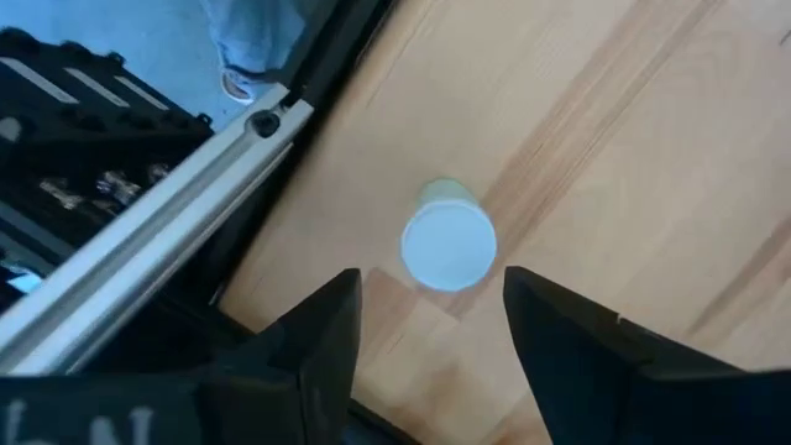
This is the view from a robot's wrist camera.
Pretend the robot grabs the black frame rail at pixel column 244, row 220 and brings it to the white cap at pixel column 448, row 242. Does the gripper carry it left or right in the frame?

right

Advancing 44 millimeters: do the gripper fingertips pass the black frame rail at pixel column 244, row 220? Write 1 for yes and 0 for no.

0

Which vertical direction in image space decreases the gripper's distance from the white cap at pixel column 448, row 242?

up

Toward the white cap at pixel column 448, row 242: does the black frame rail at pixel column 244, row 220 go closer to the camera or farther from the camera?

closer

